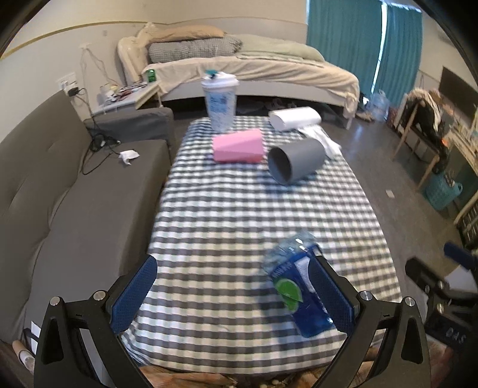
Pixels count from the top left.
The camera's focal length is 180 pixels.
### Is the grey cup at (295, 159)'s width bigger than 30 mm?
yes

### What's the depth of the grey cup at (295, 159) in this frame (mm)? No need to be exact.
about 280 mm

